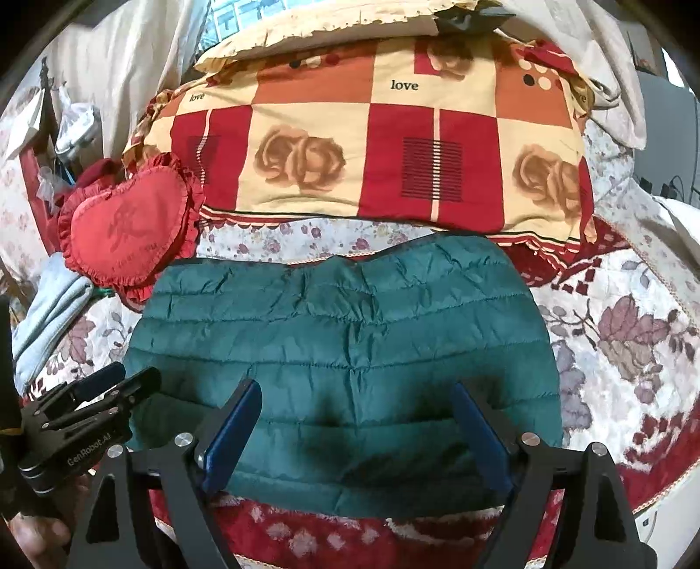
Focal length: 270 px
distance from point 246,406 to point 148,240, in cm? 61.4
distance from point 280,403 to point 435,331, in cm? 12.7
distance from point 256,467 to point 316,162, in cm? 51.9
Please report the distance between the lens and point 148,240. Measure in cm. 48.5
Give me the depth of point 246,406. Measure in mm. 100
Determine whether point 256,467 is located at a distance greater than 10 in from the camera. no
